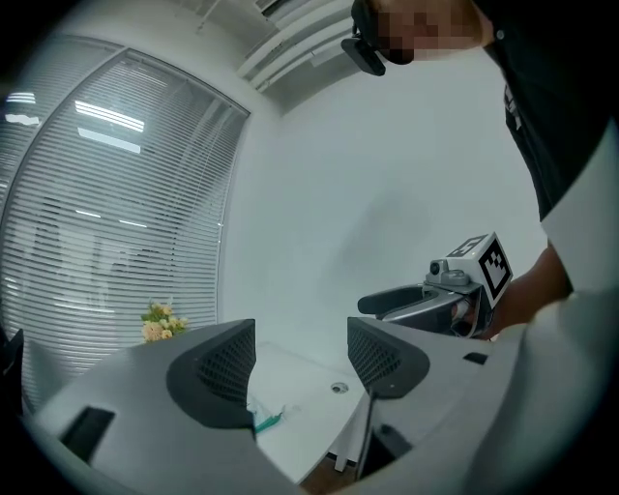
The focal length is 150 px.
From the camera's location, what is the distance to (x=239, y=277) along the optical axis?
0.739 metres

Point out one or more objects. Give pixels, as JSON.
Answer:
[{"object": "pouch", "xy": [263, 420]}]

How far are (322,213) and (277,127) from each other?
42.71 inches

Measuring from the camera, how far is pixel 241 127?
32.52 inches

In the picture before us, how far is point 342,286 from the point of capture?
592 mm

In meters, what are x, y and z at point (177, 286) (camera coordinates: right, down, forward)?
(-0.574, 0.170, 0.494)

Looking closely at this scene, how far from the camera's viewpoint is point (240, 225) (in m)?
0.782

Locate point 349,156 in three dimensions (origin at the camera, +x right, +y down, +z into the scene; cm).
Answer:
(20.3, -46.9, 66.1)

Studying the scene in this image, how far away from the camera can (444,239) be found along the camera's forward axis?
0.400 m

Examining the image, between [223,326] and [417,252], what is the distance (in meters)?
0.574

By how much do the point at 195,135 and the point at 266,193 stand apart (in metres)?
0.578

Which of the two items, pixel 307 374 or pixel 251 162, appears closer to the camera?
pixel 307 374

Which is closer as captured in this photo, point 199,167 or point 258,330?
point 199,167

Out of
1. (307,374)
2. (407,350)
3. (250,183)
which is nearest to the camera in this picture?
(407,350)

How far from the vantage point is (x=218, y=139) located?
691mm

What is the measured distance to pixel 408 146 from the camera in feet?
1.632

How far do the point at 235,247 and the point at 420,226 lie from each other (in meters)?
0.861

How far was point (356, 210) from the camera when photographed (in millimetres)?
605
